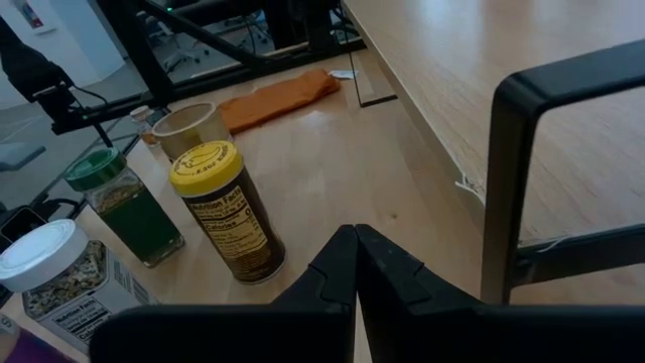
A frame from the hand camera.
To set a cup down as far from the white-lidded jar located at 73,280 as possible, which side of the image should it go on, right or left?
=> Right.
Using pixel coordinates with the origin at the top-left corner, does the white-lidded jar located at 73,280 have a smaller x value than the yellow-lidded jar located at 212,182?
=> Yes.
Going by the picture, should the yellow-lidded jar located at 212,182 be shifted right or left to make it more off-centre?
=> Left.
